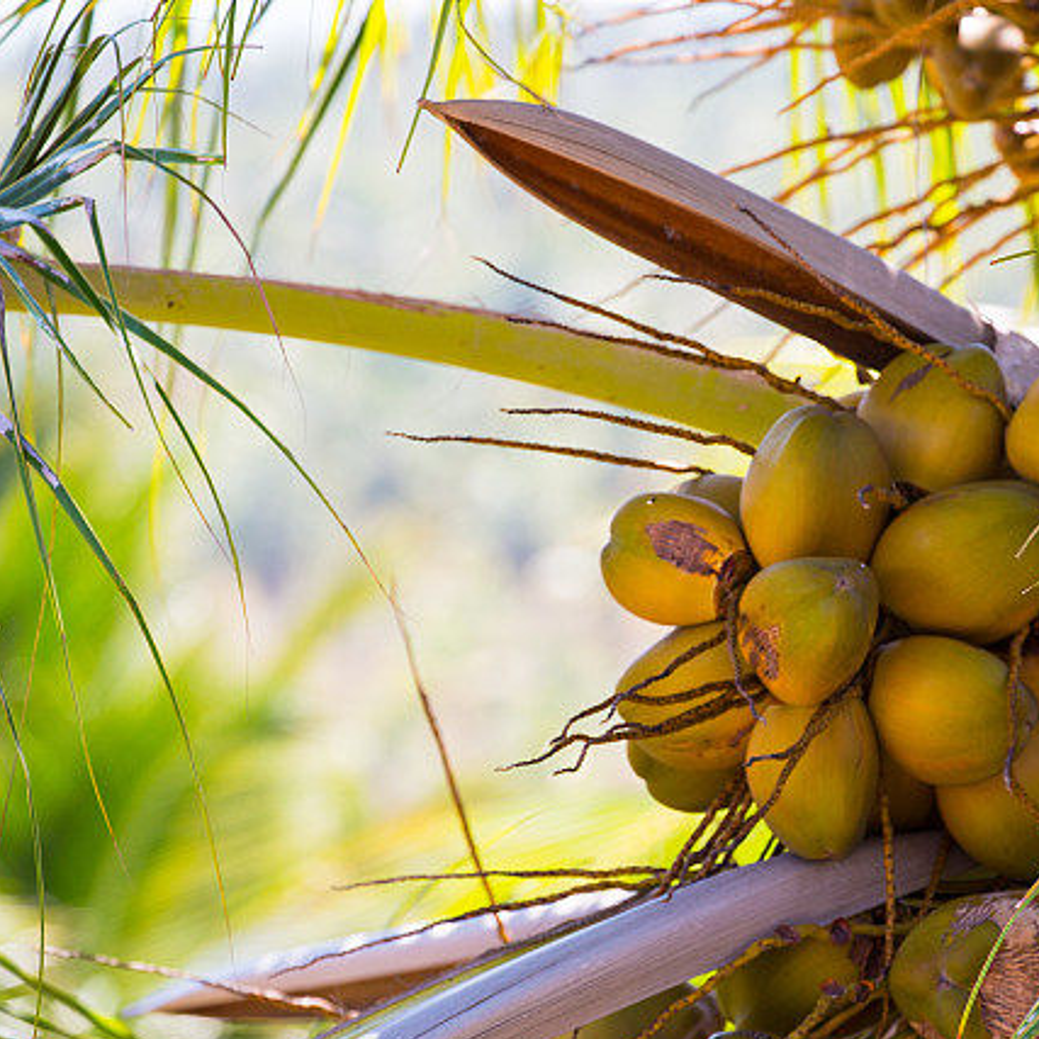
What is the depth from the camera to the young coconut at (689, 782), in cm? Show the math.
Opposite edges: (627, 761), (738, 780)
True size across the view ≈ 11.9 cm
Size in pixels = √((738 − 627)² + (780 − 761)²) = 113 px
Focal length ≈ 5220 px
Distance = focal length × true size ÷ size in pixels = 5220 × 11.9 ÷ 113 = 549.7 cm
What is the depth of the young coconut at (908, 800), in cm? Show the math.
Opposite edges: (894, 761), (894, 833)
True size across the view ≈ 7.4 cm
Size in pixels = 833 − 761 = 72 px
Distance = focal length × true size ÷ size in pixels = 5220 × 7.4 ÷ 72 = 536.5 cm
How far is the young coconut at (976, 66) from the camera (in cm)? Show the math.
Opposite edges: (977, 10), (977, 120)
True size across the view ≈ 13.4 cm
Size in pixels = 120 − 10 = 110 px
Distance = focal length × true size ÷ size in pixels = 5220 × 13.4 ÷ 110 = 635.9 cm
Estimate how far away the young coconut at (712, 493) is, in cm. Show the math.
Opposite edges: (678, 486), (738, 516)
True size across the view ≈ 7.1 cm
Size in pixels = √((738 − 678)² + (516 − 486)²) = 67 px
Distance = focal length × true size ÷ size in pixels = 5220 × 7.1 ÷ 67 = 553.2 cm
